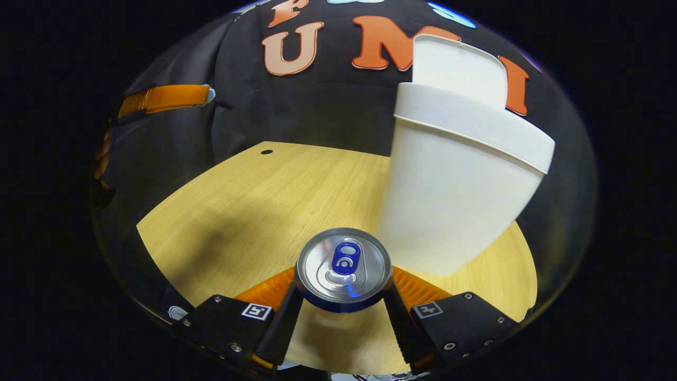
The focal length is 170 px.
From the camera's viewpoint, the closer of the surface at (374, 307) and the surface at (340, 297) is the surface at (340, 297).
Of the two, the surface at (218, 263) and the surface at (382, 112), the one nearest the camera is the surface at (218, 263).
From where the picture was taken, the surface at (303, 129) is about 60cm away.
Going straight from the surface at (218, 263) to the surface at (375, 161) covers 46cm.
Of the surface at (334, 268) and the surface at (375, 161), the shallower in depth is the surface at (334, 268).
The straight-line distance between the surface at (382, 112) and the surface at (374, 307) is 55cm.
